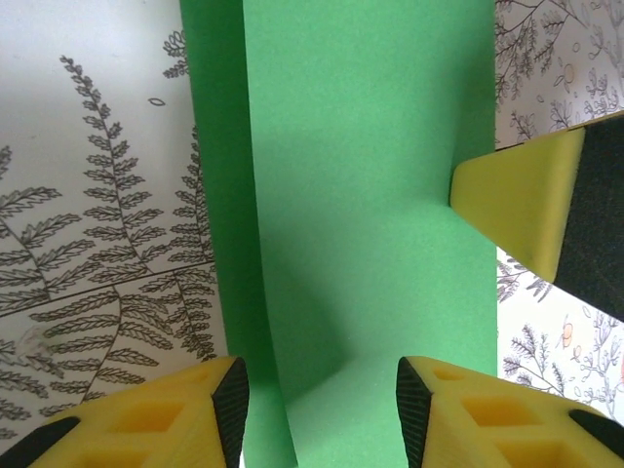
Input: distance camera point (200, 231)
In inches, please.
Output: Approximately 3.7 in
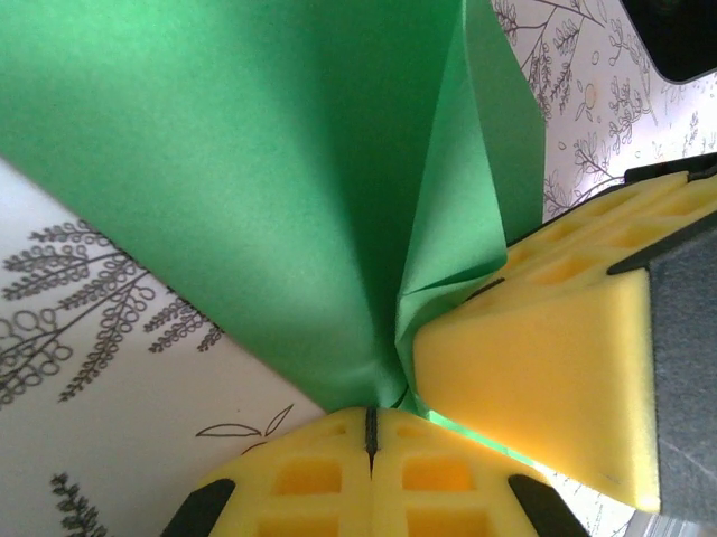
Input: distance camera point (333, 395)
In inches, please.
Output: Approximately 3.5 in
